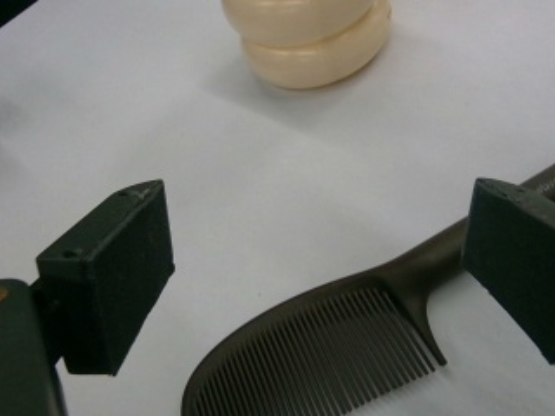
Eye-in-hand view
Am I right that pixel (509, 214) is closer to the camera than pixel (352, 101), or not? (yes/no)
yes
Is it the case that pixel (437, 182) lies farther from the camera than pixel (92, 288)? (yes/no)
yes
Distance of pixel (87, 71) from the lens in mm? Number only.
357
